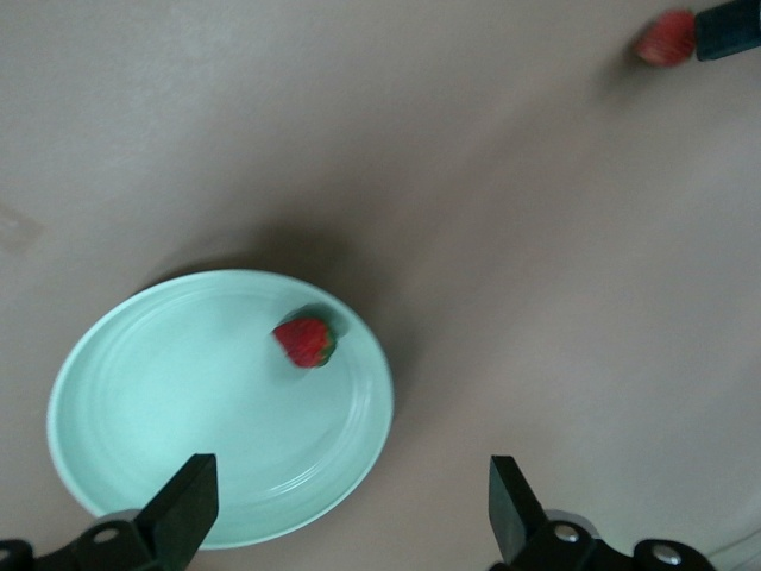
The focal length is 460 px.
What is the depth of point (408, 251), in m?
0.301
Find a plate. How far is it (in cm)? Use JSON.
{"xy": [183, 374], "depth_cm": 28.4}
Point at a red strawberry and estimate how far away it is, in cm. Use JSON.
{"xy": [307, 339], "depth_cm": 27.2}
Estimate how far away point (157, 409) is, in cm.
28.7
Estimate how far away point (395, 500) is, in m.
0.373
